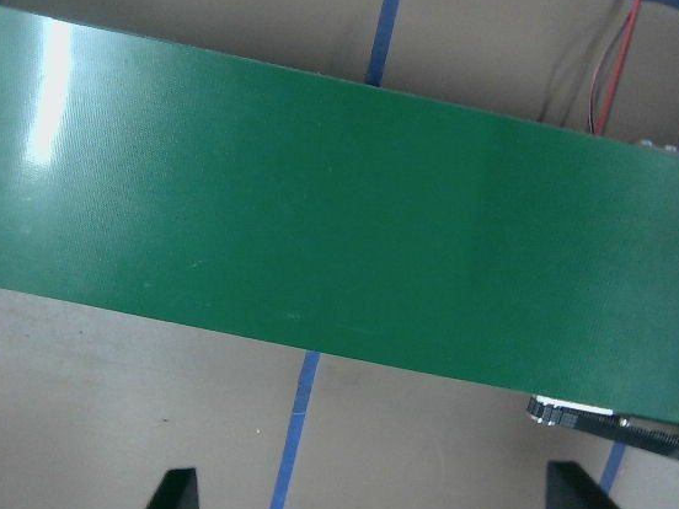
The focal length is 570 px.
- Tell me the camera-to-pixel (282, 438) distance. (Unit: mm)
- approximately 415 mm
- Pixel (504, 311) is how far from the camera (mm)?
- approximately 327 mm
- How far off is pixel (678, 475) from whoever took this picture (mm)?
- approximately 435 mm
